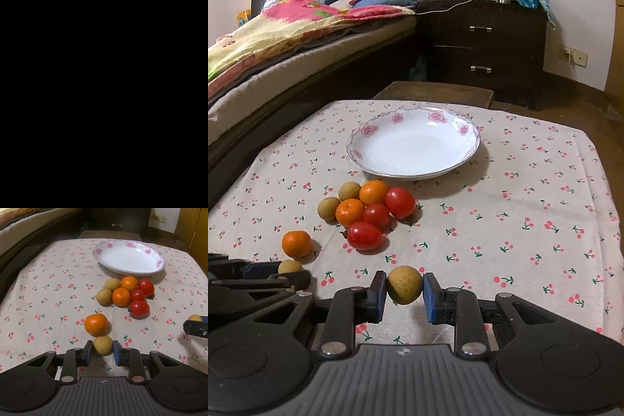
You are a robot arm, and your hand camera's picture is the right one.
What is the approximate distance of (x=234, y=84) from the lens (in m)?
0.321

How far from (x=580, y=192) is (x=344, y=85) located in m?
0.629

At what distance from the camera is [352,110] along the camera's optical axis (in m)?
0.489

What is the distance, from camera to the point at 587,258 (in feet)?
0.689

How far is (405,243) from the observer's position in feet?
0.827

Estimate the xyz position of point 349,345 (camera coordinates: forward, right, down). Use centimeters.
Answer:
(5.6, -1.8, 3.8)

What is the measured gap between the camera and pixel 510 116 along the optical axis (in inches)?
15.65

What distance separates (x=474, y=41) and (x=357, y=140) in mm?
894

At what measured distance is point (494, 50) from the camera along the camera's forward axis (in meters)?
0.855

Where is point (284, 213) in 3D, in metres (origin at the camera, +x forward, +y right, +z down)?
(0.294, -0.180, 0.006)

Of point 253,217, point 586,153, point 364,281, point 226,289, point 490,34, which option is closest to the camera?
point 226,289

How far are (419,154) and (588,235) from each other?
256mm

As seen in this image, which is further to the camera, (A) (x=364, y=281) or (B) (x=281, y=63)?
(B) (x=281, y=63)

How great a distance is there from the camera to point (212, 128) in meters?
0.286

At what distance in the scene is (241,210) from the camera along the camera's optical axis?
301 millimetres

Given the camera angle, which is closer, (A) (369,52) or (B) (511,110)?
(A) (369,52)

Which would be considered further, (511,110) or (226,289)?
(511,110)

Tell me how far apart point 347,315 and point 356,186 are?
22.4 cm

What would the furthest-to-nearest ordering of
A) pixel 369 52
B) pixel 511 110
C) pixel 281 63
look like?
pixel 511 110, pixel 369 52, pixel 281 63

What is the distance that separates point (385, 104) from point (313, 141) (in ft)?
0.583

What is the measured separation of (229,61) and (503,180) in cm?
57.4

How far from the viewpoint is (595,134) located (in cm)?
87.5

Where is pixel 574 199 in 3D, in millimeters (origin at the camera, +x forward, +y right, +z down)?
(267, 211, -15)
